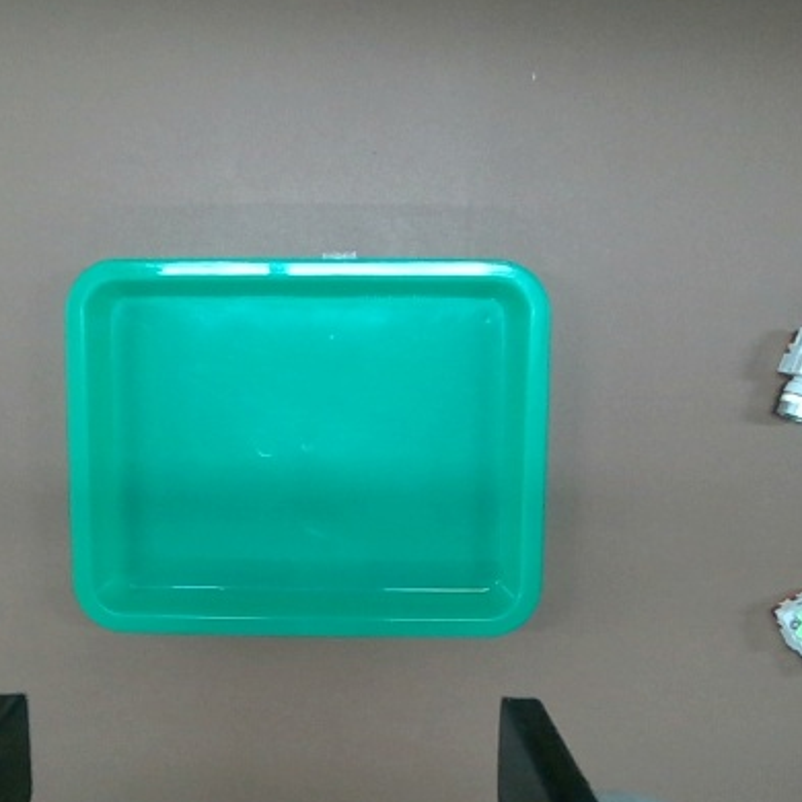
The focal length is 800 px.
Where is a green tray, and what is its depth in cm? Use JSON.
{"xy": [307, 441], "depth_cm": 58.6}
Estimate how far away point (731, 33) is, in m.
0.542
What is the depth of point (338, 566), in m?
0.598
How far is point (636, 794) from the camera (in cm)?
61.7
